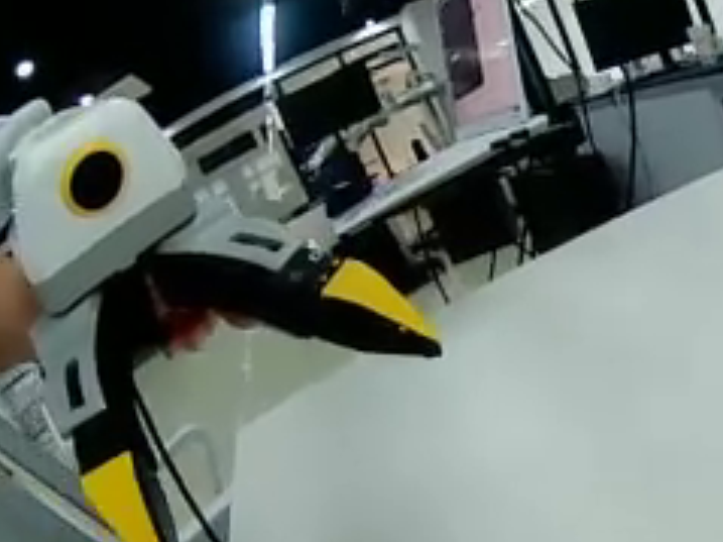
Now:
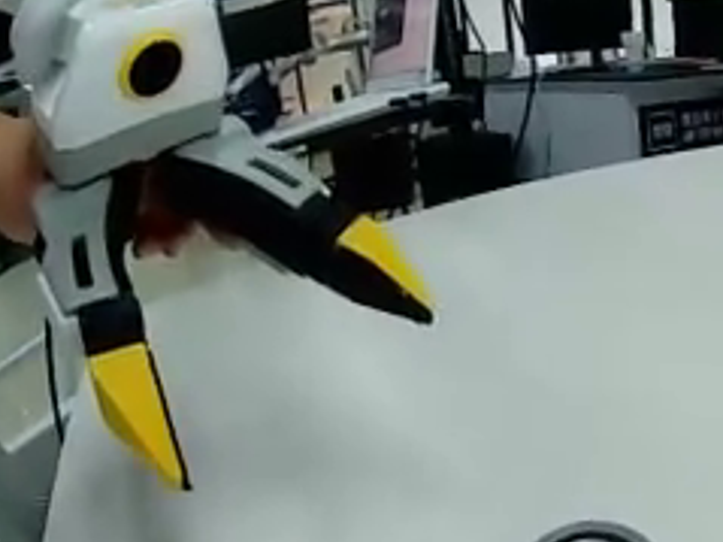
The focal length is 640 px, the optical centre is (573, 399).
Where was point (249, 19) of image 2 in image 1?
[310, 95]
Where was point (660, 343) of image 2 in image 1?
out of view
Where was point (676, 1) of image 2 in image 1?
out of view
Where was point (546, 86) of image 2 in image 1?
[635, 96]
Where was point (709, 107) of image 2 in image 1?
out of view
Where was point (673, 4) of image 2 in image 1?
out of view
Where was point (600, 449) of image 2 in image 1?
out of view
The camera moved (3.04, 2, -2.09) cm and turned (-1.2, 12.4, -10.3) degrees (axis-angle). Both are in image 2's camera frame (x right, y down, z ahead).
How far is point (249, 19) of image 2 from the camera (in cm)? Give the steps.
In image 1: (310, 95)
Lens distortion: too large to triangulate
Depth ≈ 283.9 cm
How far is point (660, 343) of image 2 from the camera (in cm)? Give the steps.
In image 1: out of view, so can't triangulate
Depth ≈ 32.8 cm
